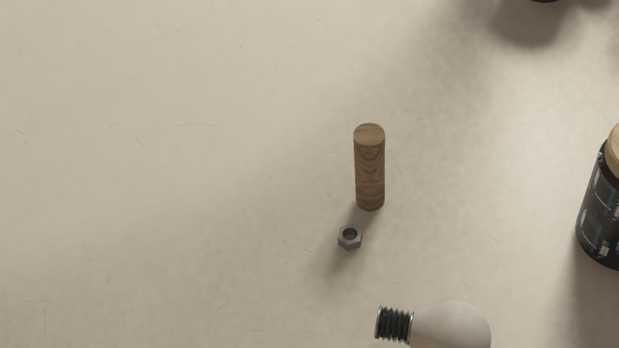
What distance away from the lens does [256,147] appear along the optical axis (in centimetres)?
73.8

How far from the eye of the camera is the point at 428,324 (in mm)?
558

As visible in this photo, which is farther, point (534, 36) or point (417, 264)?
point (534, 36)

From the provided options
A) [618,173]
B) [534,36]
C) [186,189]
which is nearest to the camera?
[618,173]

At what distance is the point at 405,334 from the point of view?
22.44 inches

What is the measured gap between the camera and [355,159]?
639 mm

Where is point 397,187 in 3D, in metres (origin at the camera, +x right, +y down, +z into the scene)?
(0.079, 0.012, 0.695)

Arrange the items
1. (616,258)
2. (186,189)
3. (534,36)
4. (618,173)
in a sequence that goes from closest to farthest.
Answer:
(618,173), (616,258), (186,189), (534,36)

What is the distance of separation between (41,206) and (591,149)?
50.3cm

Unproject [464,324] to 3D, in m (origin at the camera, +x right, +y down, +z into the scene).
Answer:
(0.109, 0.106, 0.549)

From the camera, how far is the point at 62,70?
2.711 ft

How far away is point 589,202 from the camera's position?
602mm

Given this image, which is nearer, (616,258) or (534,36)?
(616,258)

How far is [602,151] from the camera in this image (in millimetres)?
580

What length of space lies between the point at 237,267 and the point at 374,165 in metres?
0.143

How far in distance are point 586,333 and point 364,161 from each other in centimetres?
21.6

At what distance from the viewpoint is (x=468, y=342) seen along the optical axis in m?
0.545

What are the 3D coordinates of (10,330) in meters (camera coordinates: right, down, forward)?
(-0.243, 0.127, 0.631)

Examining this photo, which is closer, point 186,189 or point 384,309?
point 384,309

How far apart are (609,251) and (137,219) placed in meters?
0.397

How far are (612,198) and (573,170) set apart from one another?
0.127 metres

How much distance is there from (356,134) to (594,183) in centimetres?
18.5

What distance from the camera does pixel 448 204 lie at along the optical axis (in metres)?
0.679
